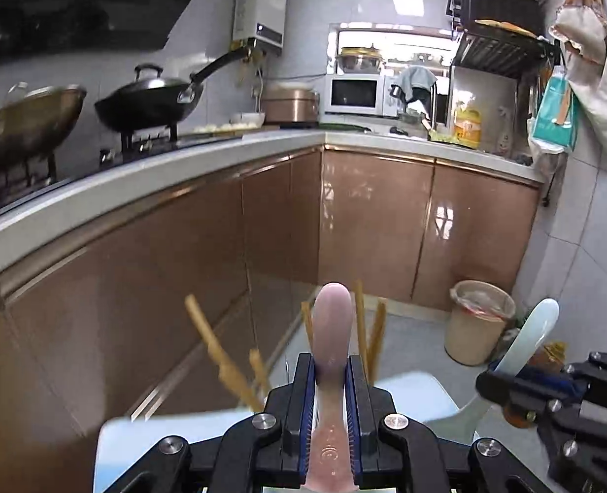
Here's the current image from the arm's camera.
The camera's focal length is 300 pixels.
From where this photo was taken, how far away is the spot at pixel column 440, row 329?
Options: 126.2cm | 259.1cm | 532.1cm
126.2cm
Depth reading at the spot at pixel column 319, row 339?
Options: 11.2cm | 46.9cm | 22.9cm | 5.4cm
11.2cm
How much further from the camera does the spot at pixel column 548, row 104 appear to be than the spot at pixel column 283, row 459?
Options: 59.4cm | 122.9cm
59.4cm
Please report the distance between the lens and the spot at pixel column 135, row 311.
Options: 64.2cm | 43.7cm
43.7cm
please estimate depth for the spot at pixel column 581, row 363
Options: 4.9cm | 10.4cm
10.4cm
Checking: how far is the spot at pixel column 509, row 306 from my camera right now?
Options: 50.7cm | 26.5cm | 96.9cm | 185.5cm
96.9cm
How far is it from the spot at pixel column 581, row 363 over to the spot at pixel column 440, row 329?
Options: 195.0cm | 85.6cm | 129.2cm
129.2cm
